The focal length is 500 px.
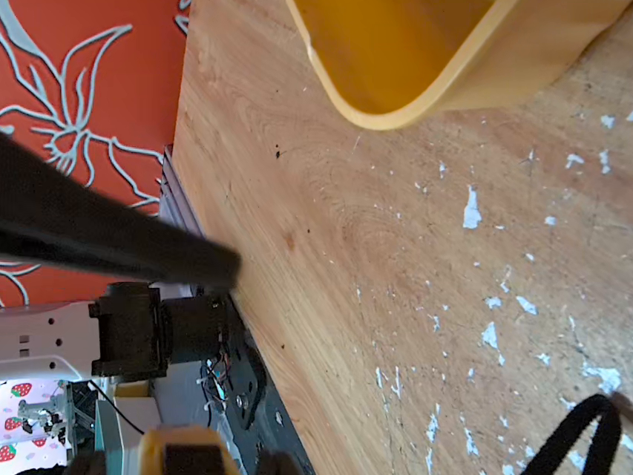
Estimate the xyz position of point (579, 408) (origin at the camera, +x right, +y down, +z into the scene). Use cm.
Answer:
(9.1, 5.7, 21.7)

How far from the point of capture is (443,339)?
0.273 meters

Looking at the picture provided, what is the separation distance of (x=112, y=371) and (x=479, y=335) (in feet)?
1.016

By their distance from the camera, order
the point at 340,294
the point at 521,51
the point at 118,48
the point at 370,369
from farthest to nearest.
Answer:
1. the point at 118,48
2. the point at 340,294
3. the point at 370,369
4. the point at 521,51

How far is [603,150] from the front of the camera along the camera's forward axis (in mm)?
203

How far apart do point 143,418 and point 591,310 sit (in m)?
0.744

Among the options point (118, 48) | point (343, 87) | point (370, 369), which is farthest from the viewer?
point (118, 48)

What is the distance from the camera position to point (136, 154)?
28.01 inches

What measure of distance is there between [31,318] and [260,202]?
0.219m

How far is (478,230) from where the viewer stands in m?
0.251

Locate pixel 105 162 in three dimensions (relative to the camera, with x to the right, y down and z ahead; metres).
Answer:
(-0.318, -0.106, 0.695)

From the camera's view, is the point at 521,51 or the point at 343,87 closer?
the point at 521,51

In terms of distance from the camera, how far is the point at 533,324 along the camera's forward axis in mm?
232

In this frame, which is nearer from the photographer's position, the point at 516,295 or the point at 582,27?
the point at 582,27

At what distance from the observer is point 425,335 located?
284 mm

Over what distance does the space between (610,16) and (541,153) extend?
5.2 cm

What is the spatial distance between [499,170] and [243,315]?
1.014ft

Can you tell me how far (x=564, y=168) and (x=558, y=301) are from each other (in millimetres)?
48

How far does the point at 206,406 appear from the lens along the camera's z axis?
58.9 cm

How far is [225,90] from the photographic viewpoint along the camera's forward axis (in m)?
0.502

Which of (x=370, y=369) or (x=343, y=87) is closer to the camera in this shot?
(x=343, y=87)

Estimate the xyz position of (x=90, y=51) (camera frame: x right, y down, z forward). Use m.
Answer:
(-0.299, -0.232, 0.600)

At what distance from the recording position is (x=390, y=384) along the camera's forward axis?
0.309 metres
